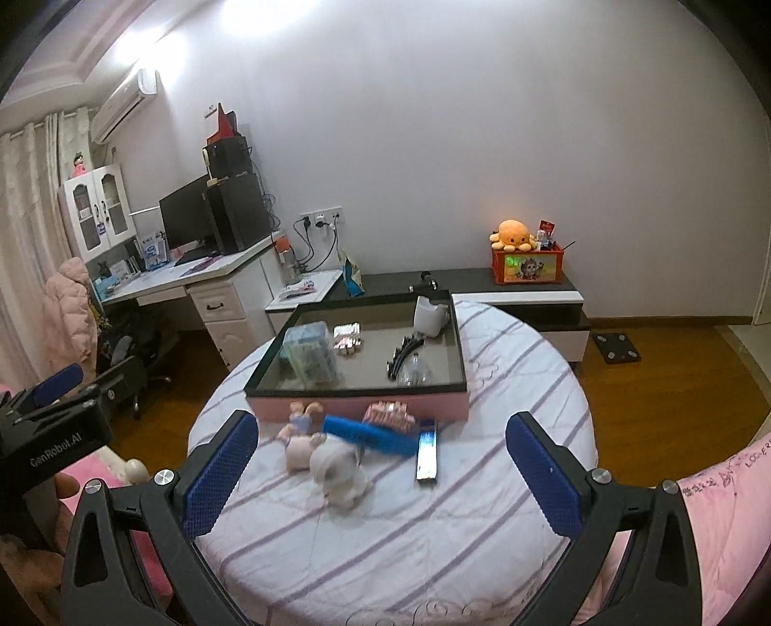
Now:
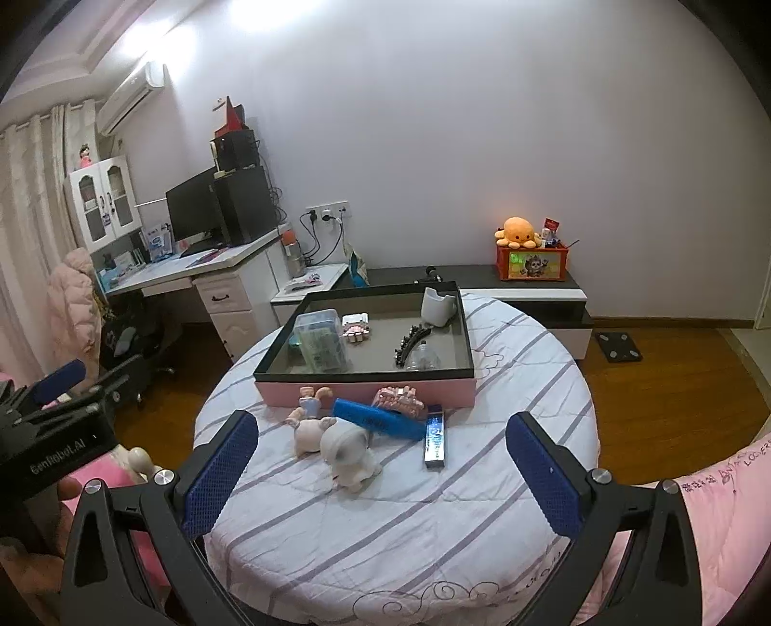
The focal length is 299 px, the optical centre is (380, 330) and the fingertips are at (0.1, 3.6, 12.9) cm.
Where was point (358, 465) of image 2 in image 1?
[348, 483]
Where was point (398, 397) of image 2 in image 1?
[388, 413]
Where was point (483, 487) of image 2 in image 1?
[476, 503]
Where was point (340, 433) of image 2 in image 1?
[330, 452]
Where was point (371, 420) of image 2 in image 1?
[362, 436]
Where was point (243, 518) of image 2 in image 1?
[236, 534]
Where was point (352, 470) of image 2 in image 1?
[343, 488]
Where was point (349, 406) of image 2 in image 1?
[339, 423]
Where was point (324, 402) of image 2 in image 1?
[314, 418]
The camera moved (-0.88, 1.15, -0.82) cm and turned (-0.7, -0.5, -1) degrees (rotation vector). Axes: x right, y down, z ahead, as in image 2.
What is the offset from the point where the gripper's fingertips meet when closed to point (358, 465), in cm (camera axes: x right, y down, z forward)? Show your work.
In image 1: (348, 483)
Lens distortion: too large to triangulate
Depth by eye ≈ 26.8 cm
Right of the camera ≈ -2.1 cm
Down from the camera ≈ 13.1 cm
From the fingertips = (right, down, depth) - fingertips = (-2.1, 13.1, 26.8) - (0.1, 3.6, 12.9) = (-2.2, 9.5, 13.9) cm
Between the fingers? no
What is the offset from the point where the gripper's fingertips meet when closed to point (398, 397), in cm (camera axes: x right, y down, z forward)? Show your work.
In image 1: (388, 413)
Lens distortion: too large to triangulate
Depth by eye ≈ 31.4 cm
Right of the camera ≈ 1.9 cm
Down from the camera ≈ 7.2 cm
From the fingertips = (right, down, depth) - fingertips = (1.9, 7.2, 31.4) - (0.1, 3.6, 12.9) = (1.8, 3.6, 18.5) cm
Between the fingers? no
